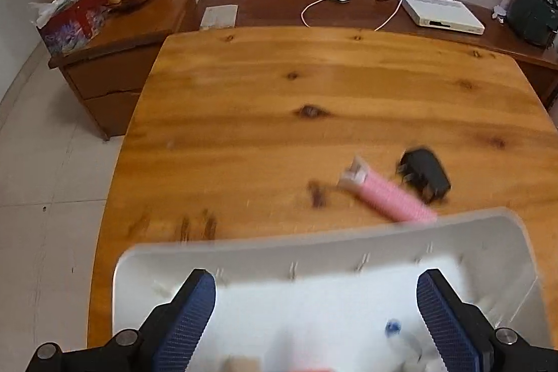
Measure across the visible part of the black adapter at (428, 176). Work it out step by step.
True size ≈ 6.4 cm
Endpoints: (404, 152), (447, 195)
Size in the image = √((447 - 404)² + (195 - 152)²) = 61 px
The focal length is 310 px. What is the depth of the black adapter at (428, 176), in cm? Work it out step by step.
Distance from the camera = focal length · true size / size in the image = 310 · 6.4 / 61 = 32.5 cm
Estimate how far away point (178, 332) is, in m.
0.080
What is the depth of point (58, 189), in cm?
99.0
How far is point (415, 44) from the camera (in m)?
0.464
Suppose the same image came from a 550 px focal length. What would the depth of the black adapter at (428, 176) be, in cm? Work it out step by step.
Distance from the camera = focal length · true size / size in the image = 550 · 6.4 / 61 = 57.7 cm
